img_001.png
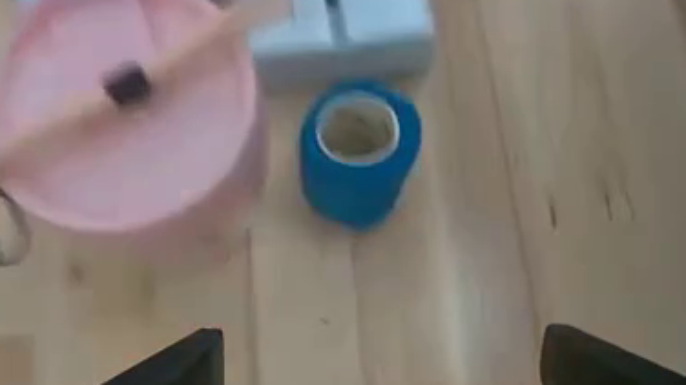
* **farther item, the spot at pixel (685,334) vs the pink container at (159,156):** the spot at pixel (685,334)
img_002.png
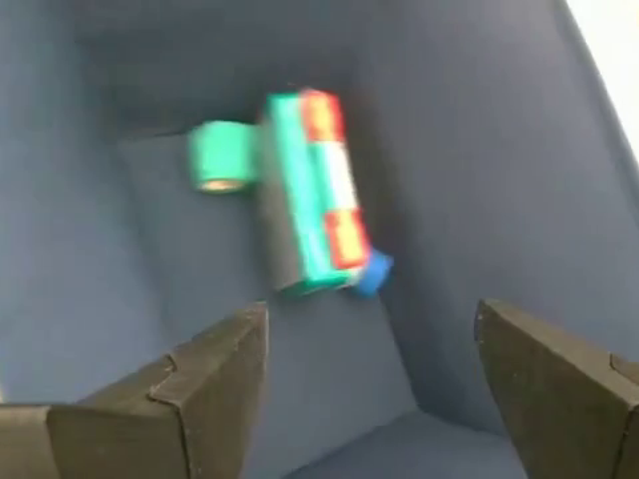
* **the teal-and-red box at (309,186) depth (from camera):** 30.8 cm
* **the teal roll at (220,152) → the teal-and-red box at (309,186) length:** 11.6 cm
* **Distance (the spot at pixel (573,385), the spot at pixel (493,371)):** 2.7 cm
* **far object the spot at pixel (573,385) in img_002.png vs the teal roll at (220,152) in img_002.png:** the teal roll at (220,152) in img_002.png
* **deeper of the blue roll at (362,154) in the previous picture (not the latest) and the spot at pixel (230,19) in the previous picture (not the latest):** the blue roll at (362,154) in the previous picture (not the latest)
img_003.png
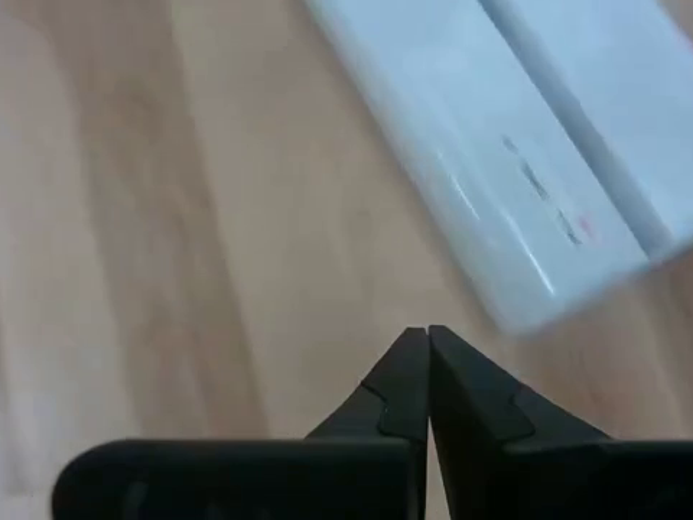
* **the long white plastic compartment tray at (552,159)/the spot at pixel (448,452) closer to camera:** the spot at pixel (448,452)
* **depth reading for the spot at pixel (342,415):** 6.5 cm
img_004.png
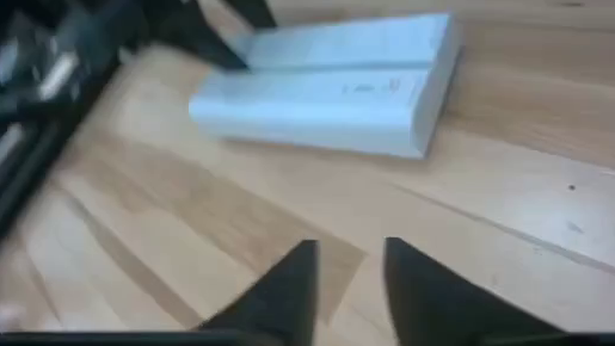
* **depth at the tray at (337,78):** 24.3 cm
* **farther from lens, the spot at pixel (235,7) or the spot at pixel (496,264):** the spot at pixel (235,7)
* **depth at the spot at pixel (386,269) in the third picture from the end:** 41.8 cm
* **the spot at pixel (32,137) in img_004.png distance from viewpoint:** 46.8 cm
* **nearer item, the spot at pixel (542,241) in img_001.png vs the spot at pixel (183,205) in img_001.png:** the spot at pixel (183,205) in img_001.png
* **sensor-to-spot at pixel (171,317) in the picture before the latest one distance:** 17.4 cm
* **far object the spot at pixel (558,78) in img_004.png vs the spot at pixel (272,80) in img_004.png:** the spot at pixel (272,80) in img_004.png
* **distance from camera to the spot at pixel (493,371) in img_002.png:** 9.5 cm
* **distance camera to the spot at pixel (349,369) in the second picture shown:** 41.6 cm
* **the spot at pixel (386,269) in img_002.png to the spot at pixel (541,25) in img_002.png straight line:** 23.9 cm
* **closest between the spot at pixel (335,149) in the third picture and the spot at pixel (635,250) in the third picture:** the spot at pixel (635,250) in the third picture
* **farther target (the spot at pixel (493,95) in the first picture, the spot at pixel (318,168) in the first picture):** the spot at pixel (493,95) in the first picture
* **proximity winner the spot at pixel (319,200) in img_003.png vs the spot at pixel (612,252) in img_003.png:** the spot at pixel (612,252) in img_003.png
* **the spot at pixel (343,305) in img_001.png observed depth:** 25.7 cm
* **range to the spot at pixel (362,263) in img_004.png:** 22.1 cm
